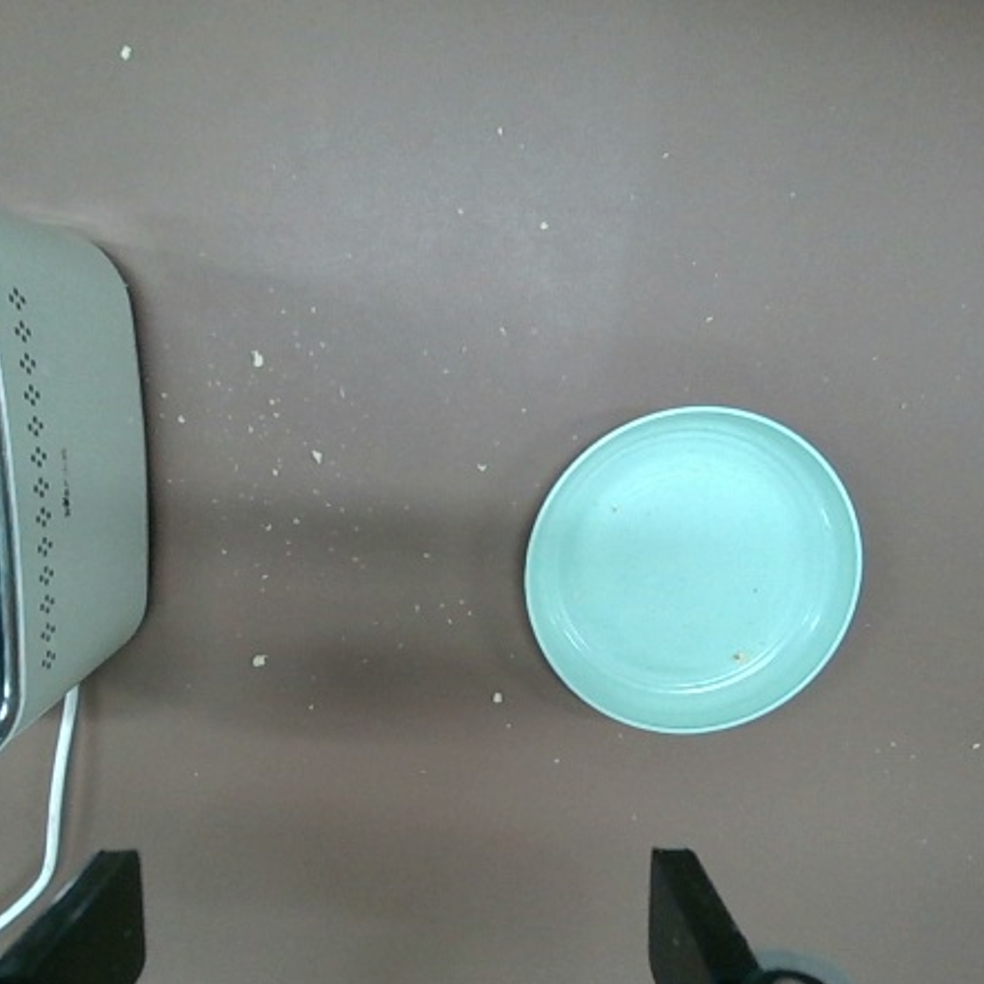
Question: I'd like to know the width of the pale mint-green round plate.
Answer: 19.9 centimeters

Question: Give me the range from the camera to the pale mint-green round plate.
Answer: 52.2 centimeters

